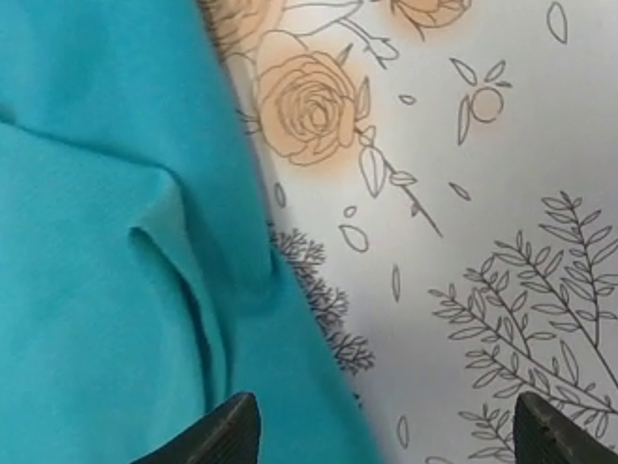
Q: Point (10, 34) further away than point (513, 6)? Write 1 for yes and 0 for no.
A: 1
Q: Point (562, 47) further away than point (79, 363)? Write 1 for yes and 0 for no.
A: 0
Q: i need the depth for point (17, 391)
[cm] Digits only.
A: 19.5
Q: depth from camera for point (282, 115)
[cm] Digits only.
A: 18.8
Q: distance from point (79, 363) to point (10, 34), in cm? Digits only.
A: 8.3
Q: How far is point (361, 329) from where the picture was taken, in cm? Digits only.
A: 18.1
